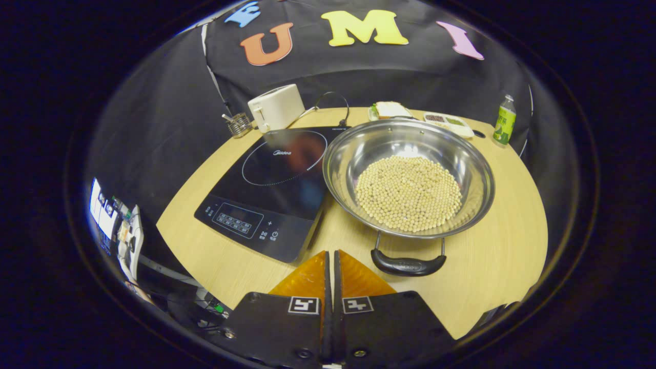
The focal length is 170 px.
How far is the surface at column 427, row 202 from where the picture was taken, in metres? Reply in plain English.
Relative to the camera, the surface at column 427, row 202 sits at a depth of 0.237m.
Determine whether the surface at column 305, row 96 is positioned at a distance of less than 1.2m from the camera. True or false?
true
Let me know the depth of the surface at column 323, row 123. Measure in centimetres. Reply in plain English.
From the viewpoint of this photo, the surface at column 323, row 123 is 53.7cm away.
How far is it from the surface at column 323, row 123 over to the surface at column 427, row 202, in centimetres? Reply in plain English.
Measured in 3D, the distance from the surface at column 323, row 123 to the surface at column 427, row 202 is 45.3cm.
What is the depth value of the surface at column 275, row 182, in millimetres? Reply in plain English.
From the lens, the surface at column 275, row 182 is about 275mm away.
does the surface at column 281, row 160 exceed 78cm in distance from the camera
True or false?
false
